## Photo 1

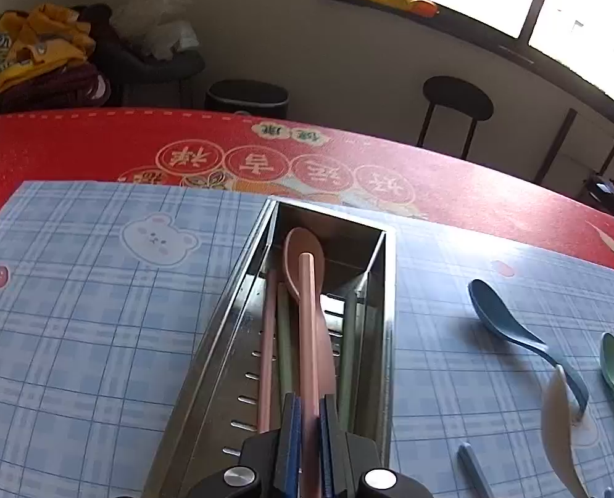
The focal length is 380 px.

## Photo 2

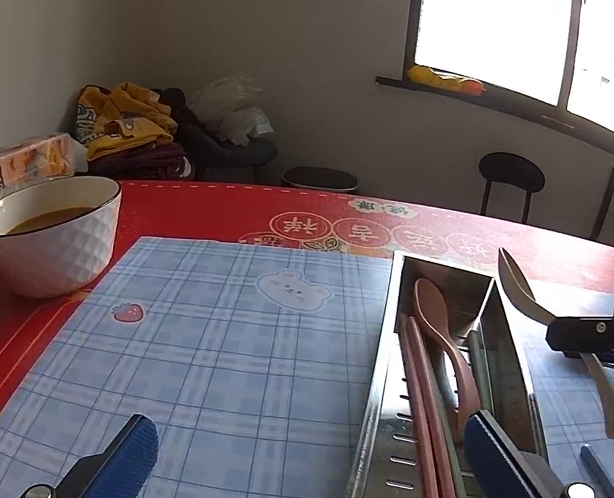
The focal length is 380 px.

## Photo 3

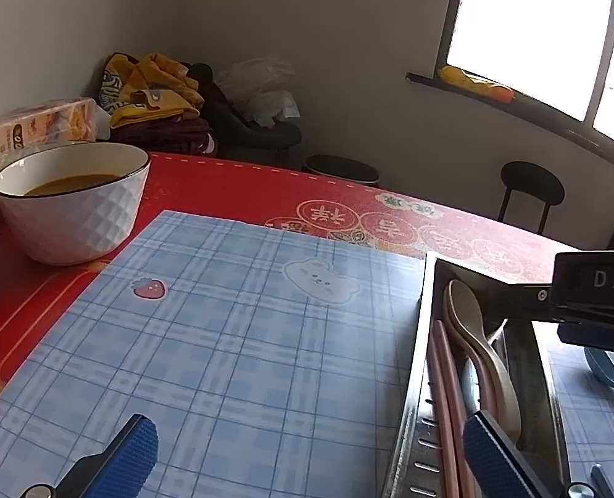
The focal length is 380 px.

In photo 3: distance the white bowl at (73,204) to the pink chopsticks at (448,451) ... 29 centimetres
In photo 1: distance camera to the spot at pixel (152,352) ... 21 centimetres
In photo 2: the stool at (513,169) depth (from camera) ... 115 centimetres
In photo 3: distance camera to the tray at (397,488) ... 13 centimetres
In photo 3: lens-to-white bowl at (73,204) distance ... 24 centimetres
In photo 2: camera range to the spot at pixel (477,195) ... 128 centimetres
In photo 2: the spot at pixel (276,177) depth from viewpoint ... 127 centimetres
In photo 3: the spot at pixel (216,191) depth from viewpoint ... 45 centimetres
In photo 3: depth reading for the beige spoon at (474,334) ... 25 centimetres
